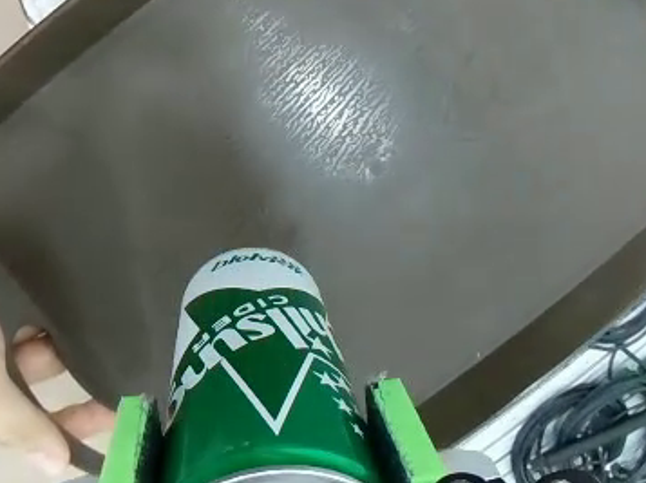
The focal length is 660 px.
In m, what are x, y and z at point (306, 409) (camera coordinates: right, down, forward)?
(-0.003, 0.036, 0.139)

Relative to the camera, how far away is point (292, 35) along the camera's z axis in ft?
0.954

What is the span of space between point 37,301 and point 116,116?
0.332ft

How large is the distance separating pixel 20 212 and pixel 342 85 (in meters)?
0.166

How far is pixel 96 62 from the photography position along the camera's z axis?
0.281m

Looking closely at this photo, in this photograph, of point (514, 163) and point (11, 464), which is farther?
point (11, 464)

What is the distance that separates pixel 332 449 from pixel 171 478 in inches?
1.35

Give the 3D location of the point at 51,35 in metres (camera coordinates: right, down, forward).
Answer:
(-0.112, -0.085, 0.246)

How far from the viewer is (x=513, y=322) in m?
0.343

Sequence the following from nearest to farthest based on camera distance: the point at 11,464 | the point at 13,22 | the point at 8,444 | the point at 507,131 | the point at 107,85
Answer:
the point at 8,444 → the point at 107,85 → the point at 507,131 → the point at 13,22 → the point at 11,464

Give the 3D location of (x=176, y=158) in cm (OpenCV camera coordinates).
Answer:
(-6.8, -3.9, 29.8)

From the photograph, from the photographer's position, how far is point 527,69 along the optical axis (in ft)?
1.018

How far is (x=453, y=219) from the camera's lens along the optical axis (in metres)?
0.324

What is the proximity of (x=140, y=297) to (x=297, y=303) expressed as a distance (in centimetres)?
14.6

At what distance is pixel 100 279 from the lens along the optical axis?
30.6 cm

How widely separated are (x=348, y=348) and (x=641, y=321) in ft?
1.973

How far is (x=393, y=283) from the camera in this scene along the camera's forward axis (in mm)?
328

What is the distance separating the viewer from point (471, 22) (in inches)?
11.83

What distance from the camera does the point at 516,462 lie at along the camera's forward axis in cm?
80.6

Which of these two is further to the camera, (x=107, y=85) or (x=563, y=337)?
(x=563, y=337)

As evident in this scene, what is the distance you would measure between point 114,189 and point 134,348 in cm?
8.1

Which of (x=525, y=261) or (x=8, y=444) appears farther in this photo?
(x=525, y=261)

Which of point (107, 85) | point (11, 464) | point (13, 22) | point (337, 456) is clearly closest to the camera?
point (337, 456)
